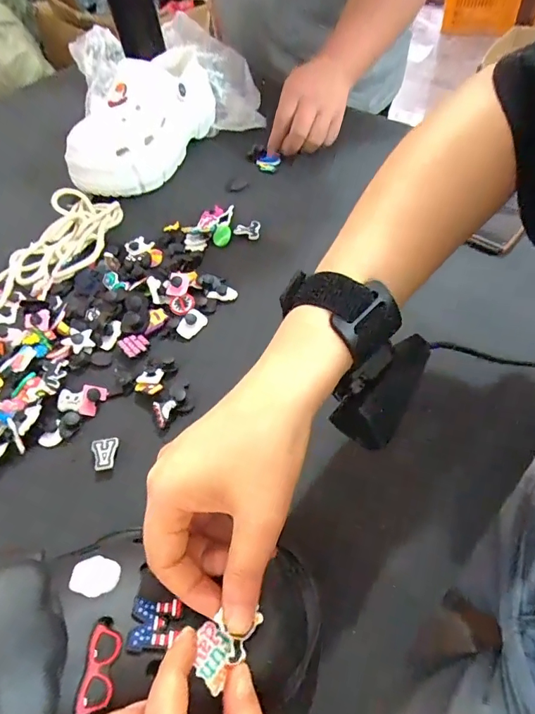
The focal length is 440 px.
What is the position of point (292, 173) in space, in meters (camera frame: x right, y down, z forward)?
(0.034, -0.247, 0.597)

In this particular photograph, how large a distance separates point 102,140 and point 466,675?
67.7 centimetres

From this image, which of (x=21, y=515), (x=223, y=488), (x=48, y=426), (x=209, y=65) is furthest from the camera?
(x=209, y=65)

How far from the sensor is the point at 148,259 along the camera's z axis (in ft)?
1.590

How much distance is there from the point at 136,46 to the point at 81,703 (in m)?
0.782

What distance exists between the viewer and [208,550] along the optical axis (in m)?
0.229

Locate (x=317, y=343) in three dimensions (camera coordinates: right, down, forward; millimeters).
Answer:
(24, -7, 213)

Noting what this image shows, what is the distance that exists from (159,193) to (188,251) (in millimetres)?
138

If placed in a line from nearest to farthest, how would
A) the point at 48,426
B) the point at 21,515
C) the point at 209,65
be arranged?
the point at 21,515 < the point at 48,426 < the point at 209,65

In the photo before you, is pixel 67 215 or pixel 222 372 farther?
pixel 67 215

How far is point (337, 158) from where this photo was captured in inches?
23.29

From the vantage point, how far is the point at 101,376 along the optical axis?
403mm

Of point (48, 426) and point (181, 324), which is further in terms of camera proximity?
point (181, 324)

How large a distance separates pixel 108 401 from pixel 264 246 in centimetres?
24.1

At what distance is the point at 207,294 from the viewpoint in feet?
1.474

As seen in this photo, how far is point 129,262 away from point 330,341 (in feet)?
1.111

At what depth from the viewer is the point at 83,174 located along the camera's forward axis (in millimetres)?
540

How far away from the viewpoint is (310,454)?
34.9 cm

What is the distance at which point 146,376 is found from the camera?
0.389 m

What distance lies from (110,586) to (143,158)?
1.571 ft

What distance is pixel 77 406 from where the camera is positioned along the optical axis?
38.1cm

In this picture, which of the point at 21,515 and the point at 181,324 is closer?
the point at 21,515

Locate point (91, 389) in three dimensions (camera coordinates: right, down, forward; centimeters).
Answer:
(-15.2, 2.8, 38.2)
